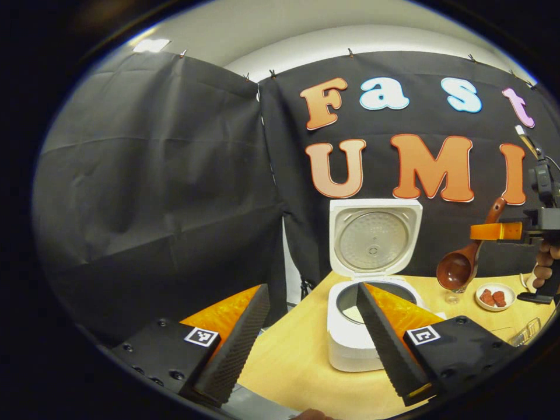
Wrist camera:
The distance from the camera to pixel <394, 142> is 0.627 m.
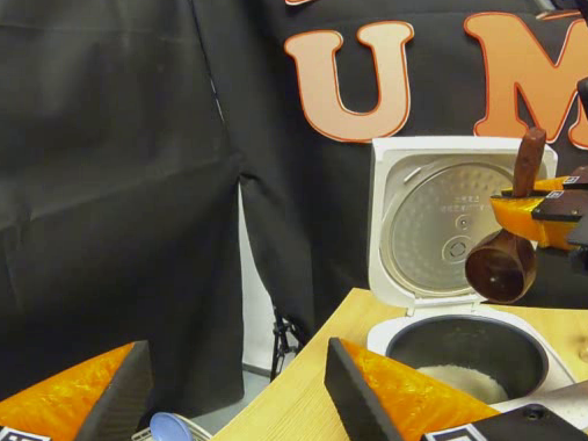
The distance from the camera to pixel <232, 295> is 1.206 m.
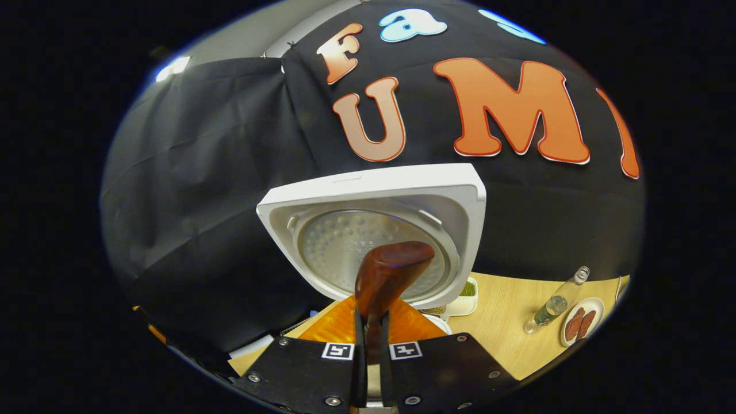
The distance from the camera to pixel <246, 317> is 0.626 m.
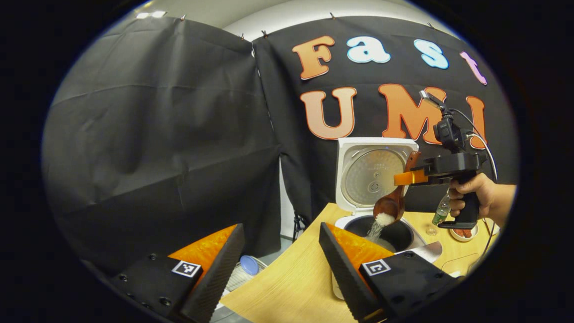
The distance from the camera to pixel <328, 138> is 0.882 m.
